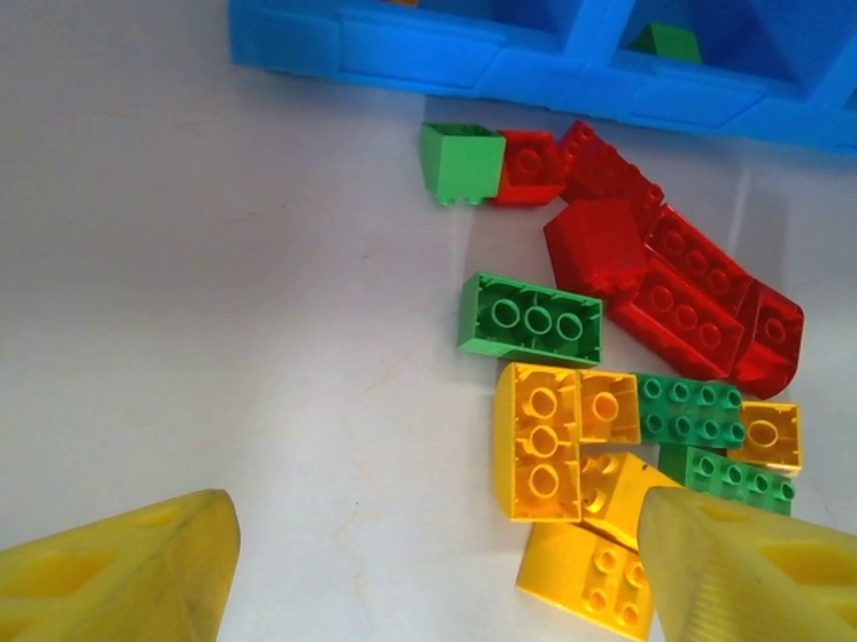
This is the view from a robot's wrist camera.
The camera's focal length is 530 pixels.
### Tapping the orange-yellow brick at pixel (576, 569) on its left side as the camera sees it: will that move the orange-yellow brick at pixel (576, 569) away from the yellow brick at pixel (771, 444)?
no

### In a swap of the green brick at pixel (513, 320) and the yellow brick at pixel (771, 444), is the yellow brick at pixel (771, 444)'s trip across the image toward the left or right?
left

